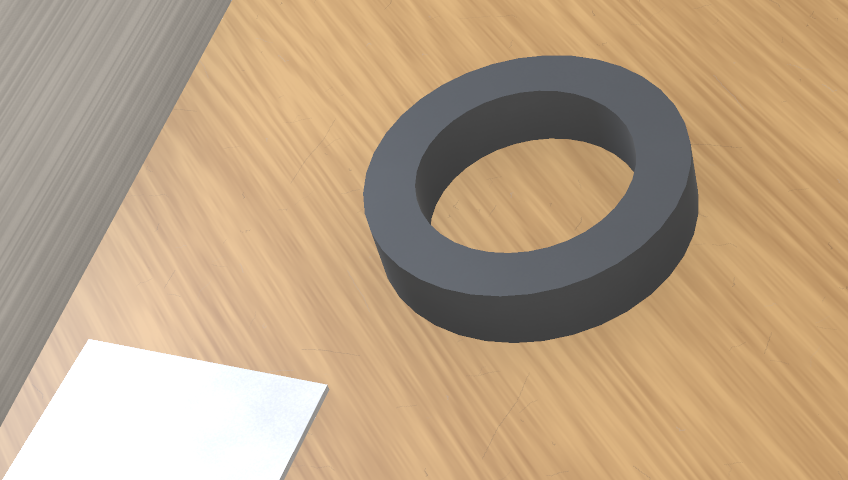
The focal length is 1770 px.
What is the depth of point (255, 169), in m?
0.664
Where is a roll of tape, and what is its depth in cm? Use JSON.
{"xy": [559, 273], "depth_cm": 56.4}
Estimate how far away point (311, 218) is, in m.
0.640
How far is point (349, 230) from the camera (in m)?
0.631
